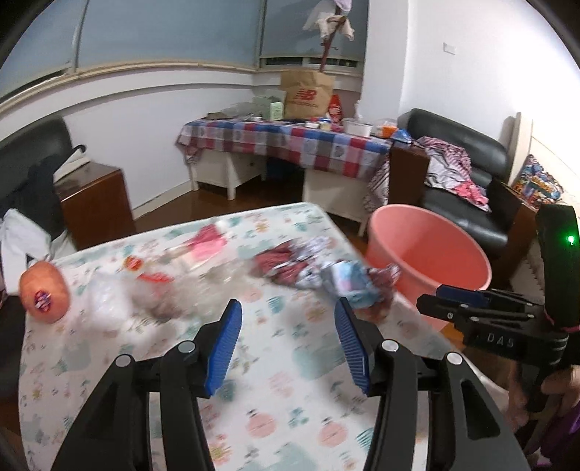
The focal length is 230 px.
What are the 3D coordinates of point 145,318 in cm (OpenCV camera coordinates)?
(-15.8, 8.8, 19.9)

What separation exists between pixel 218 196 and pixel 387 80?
1.454 m

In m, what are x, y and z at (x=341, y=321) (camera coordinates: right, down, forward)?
(0.026, 0.043, 0.105)

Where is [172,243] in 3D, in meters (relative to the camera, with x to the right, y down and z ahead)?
(-0.168, 0.010, 0.294)

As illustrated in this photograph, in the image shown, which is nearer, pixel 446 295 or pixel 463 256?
pixel 446 295

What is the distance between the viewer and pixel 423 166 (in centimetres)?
83.4

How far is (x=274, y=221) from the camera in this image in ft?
1.178

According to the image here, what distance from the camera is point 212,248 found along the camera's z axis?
28.6 cm

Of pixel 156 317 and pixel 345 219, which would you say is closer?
pixel 156 317

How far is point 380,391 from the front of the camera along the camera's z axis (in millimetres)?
59

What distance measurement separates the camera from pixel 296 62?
153.3 cm

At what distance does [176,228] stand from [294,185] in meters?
1.512

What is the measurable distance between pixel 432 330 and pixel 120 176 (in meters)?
0.657

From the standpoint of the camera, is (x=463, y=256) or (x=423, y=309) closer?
(x=423, y=309)

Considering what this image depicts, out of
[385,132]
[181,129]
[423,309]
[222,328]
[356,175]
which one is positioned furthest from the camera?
[181,129]

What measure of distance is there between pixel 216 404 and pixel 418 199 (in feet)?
3.444

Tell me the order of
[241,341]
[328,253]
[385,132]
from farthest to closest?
[385,132] → [328,253] → [241,341]

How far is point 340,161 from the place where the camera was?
1041 mm

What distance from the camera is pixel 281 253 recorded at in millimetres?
270

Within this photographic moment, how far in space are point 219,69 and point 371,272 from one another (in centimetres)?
177.3

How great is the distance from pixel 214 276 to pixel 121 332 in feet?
0.419

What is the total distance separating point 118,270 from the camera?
0.798 ft

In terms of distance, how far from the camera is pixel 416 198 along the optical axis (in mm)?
911
